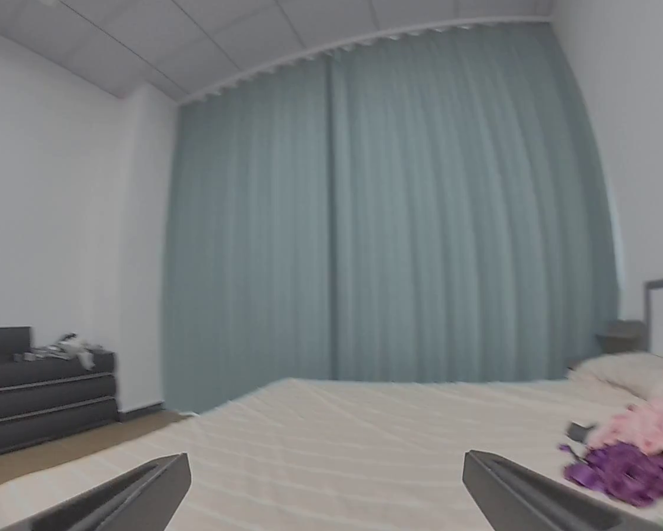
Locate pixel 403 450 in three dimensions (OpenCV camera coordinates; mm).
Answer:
(186, 456, 667)

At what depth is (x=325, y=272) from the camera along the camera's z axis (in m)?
1.95

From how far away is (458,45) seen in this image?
1964mm

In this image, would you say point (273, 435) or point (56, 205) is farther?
point (56, 205)

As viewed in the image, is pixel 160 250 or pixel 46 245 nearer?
pixel 46 245

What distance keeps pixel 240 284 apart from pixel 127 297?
921 millimetres

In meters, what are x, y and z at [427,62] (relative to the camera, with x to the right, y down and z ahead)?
(0.701, -1.505, 2.013)

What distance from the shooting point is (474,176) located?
1767mm

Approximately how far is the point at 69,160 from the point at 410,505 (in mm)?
3053

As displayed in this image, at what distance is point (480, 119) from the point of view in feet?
5.97

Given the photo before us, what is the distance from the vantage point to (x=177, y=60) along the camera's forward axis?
2.20 metres

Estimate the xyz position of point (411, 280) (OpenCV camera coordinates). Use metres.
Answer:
(0.473, 0.083, 1.781)

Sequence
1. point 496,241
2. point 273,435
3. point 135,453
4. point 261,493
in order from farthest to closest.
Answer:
point 496,241 > point 273,435 > point 135,453 > point 261,493

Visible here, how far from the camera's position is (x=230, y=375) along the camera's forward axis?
2029 mm

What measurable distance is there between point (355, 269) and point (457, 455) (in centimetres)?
136.8

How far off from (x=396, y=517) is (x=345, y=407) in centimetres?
67.0

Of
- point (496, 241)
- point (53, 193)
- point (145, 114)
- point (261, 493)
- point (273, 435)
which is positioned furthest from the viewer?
point (145, 114)

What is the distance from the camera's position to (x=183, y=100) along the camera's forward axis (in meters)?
2.71

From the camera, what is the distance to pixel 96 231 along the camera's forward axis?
2192mm

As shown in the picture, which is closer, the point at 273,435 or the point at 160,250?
the point at 273,435

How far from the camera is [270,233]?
6.983 feet

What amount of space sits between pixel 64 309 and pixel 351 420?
2.33 meters

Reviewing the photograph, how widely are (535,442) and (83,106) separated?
358.7cm
